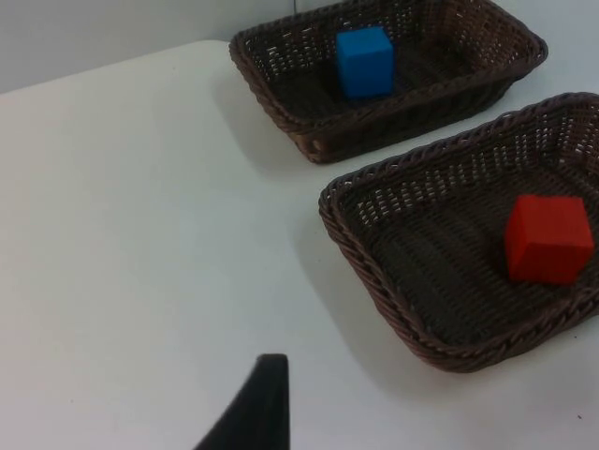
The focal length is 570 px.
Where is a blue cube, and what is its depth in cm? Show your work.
Pixel: (363, 61)
Edge pixels: (337, 66), (394, 59)
Size in the image = √((394 − 337)² + (66 − 59)²) = 57 px
Real size ≈ 5.9 cm
Depth = focal length × real size / size in the image = 570 × 5.9 / 57 = 59.0 cm
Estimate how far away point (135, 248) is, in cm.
52.1
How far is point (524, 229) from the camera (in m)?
0.43
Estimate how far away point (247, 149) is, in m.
0.60
